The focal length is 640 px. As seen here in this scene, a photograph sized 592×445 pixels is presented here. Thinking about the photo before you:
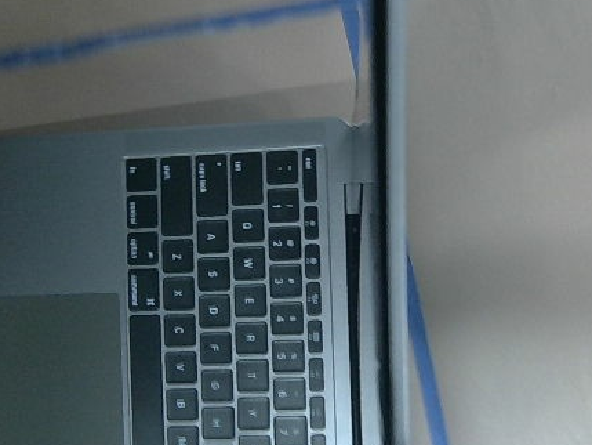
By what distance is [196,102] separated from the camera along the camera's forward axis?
1.222ft

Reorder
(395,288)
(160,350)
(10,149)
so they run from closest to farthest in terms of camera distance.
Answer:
(395,288)
(160,350)
(10,149)

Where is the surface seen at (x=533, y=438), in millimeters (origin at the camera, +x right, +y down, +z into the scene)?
(140, 127, 363)

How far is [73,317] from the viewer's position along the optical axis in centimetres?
35.1

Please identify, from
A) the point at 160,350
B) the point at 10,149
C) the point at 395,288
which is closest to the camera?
the point at 395,288

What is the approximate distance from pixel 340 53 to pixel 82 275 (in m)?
0.190

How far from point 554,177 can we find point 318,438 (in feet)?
0.671

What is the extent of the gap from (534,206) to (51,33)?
29.2 cm

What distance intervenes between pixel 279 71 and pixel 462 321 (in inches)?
7.07

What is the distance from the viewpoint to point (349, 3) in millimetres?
379

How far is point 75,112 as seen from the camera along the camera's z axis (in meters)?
0.371

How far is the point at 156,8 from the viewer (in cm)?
37.6

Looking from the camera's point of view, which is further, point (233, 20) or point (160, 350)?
point (233, 20)

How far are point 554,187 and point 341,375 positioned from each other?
0.561 feet

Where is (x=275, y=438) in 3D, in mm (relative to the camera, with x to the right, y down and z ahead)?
(-11, 112, 328)

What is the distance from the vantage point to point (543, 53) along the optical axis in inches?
14.92

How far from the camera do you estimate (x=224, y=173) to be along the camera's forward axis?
0.353 meters

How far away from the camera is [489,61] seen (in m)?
0.378

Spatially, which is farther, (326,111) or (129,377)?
(326,111)

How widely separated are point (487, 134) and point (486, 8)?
75mm

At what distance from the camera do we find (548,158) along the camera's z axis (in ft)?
1.230

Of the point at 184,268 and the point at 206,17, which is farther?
the point at 206,17

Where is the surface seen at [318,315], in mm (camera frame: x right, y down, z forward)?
(12, 49, 333)
